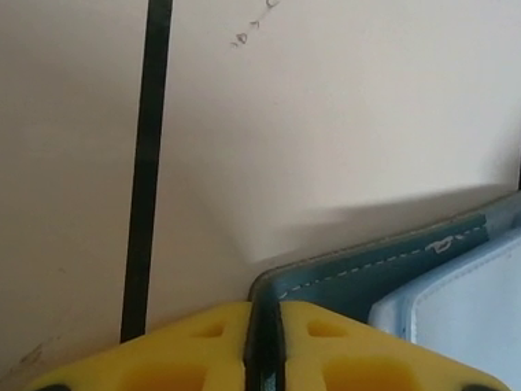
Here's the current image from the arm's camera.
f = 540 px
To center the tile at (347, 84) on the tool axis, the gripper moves 1.6 cm right and 3.4 cm up.
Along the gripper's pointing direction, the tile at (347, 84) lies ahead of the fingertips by 2.8 cm.
